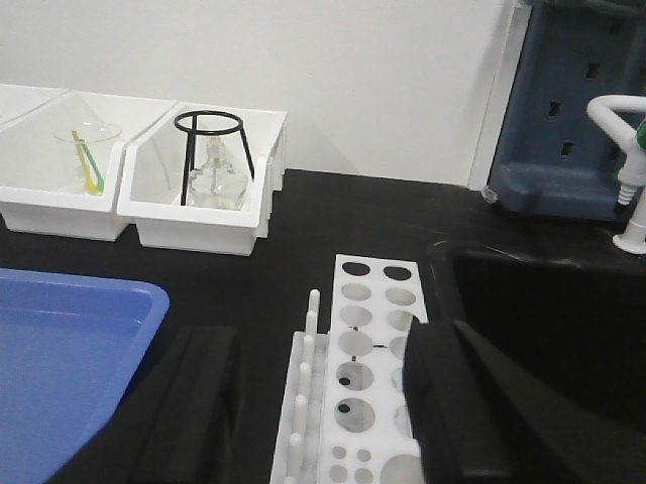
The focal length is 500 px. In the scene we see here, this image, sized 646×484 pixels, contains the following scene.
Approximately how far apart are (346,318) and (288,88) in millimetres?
489

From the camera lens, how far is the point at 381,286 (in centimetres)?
38.7

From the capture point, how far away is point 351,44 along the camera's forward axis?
2.343 feet

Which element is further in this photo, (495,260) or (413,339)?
(495,260)

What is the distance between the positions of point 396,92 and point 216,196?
0.31m

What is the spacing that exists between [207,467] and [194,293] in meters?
0.46

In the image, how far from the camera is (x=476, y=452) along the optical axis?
0.247 ft

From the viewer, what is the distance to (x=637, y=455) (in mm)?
66

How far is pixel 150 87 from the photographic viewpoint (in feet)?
2.52

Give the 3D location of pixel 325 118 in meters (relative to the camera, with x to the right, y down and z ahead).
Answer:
(0.008, -0.169, 0.769)

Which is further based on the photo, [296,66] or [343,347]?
[296,66]

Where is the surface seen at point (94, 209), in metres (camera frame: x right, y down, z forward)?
(-0.243, -0.020, 0.543)

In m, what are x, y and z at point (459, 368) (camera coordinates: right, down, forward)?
(0.027, 0.027, 0.095)

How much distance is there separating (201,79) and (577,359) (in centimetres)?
65.1

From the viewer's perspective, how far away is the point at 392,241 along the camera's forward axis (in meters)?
0.63

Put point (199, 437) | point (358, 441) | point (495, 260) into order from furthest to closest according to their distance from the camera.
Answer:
point (495, 260) → point (358, 441) → point (199, 437)

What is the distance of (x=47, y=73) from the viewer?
0.77 m

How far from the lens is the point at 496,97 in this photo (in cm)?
72.2

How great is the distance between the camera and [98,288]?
46.6 cm

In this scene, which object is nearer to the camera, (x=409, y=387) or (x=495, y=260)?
(x=409, y=387)

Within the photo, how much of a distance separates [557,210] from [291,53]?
1.419 ft

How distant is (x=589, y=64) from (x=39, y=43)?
0.78m

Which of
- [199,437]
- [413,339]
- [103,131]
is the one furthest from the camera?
[103,131]
